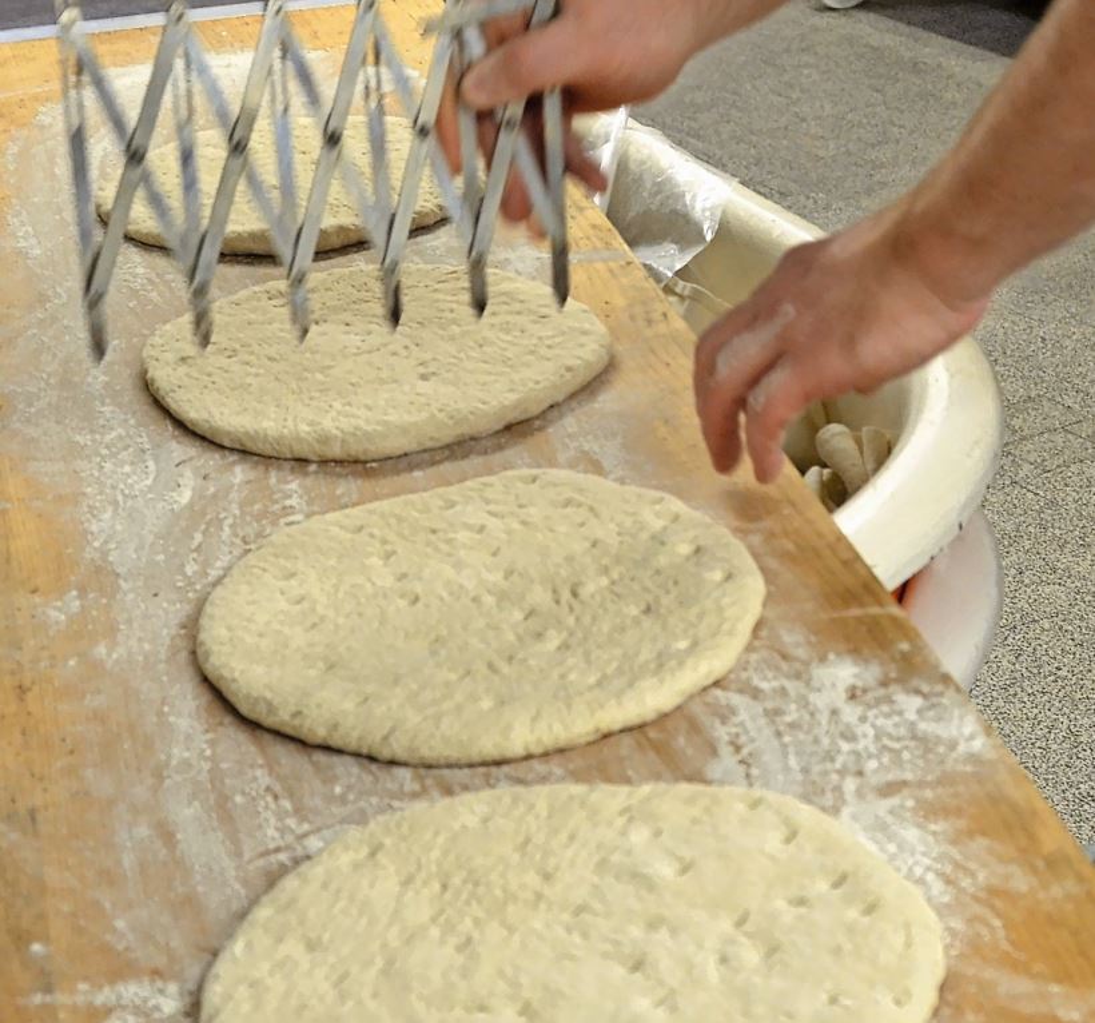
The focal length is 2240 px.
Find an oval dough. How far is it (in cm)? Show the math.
Location: (482, 619)
Edge pixels: (198, 651), (763, 590)
Size in the image = sqrt((763 - 198)**2 + (651 - 590)**2) = 568 px
Physical size ~ 27.5 cm
Depth = focal length * physical size / size in the image = 2240 * 27.5 / 568 = 108.5 cm
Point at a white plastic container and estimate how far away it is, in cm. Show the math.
Location: (912, 409)
Edge pixels: (632, 128), (996, 621)
Size in the image = sqrt((996 - 632)**2 + (621 - 128)**2) = 613 px
Physical size ~ 37.7 cm
Depth = focal length * physical size / size in the image = 2240 * 37.7 / 613 = 137.8 cm
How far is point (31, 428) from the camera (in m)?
1.268
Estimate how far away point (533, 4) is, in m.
1.030
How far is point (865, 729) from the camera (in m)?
1.013
